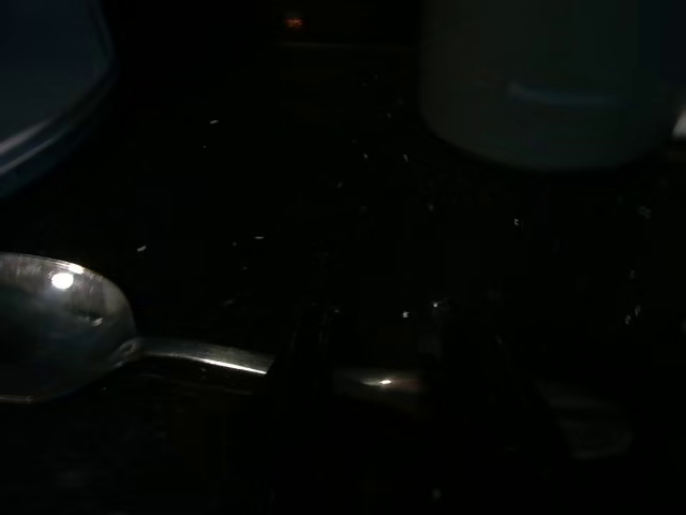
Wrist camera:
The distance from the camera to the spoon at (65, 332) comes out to 115 millimeters.
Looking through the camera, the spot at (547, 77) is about 151 millimeters away.
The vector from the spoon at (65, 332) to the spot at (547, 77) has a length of 171 millimeters.
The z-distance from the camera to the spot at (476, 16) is 153 millimeters.
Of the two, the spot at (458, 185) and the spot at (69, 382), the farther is the spot at (458, 185).
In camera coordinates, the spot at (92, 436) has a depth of 98 millimeters.
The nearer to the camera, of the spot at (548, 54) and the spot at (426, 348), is the spot at (426, 348).
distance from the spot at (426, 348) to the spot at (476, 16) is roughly 120 millimeters
